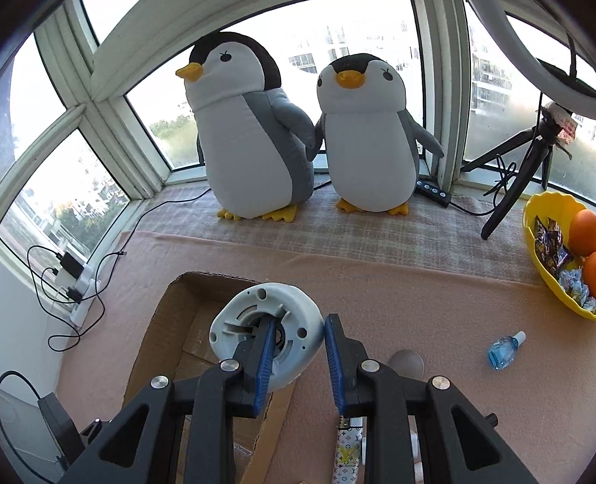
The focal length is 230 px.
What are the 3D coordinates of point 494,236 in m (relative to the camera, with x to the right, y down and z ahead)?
(0.273, -0.014, 0.244)

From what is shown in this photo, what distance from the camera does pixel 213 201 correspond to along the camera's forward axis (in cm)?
46.4

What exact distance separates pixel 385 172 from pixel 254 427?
0.320 m

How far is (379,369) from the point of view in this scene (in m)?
0.070

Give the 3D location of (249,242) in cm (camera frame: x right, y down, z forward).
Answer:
(-7.3, 0.1, 35.3)

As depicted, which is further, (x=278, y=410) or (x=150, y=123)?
(x=150, y=123)

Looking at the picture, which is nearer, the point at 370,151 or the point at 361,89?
the point at 361,89

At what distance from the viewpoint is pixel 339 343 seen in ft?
0.285

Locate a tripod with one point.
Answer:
[528, 171]

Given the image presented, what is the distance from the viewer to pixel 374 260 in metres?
0.277

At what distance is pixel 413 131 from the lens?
0.231m

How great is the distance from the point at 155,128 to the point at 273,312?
62.2 centimetres

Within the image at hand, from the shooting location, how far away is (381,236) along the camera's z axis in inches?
11.64

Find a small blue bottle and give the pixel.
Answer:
[503,348]

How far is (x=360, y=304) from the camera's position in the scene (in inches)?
9.62

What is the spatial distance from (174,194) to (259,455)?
0.586 metres

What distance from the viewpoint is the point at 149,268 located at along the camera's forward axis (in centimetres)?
38.7

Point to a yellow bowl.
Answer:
(545,232)

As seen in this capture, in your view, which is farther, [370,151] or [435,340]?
[370,151]

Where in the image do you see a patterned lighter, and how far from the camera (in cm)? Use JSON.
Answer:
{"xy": [347, 453], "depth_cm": 14.1}

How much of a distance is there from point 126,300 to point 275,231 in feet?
1.047
